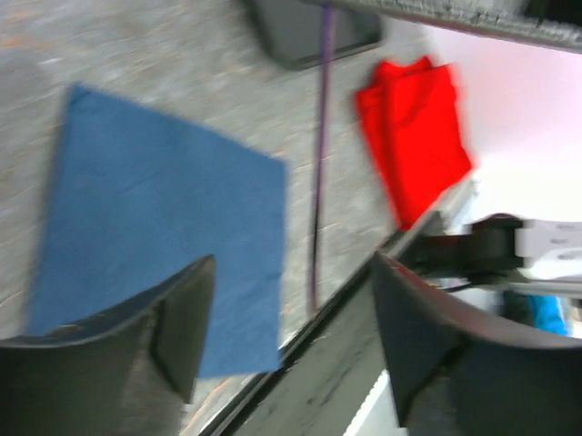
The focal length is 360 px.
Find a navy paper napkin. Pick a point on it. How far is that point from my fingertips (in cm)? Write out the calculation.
Where the fingertips would meet: at (291, 263), depth: about 14.9 cm
Navy paper napkin: at (155, 193), depth: about 26.2 cm
Ahead = object depth - fingertip depth = 26.2 - 14.9 = 11.3 cm
Right of the fingertips: about -10.2 cm
Down from the fingertips: about -3.8 cm
Total distance = sqrt(ahead^2 + right^2 + down^2) = sqrt(11.3^2 + (-10.2)^2 + (-3.8)^2) = 15.7 cm
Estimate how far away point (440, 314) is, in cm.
8.4
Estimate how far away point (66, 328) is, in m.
0.08
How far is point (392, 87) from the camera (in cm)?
46.6
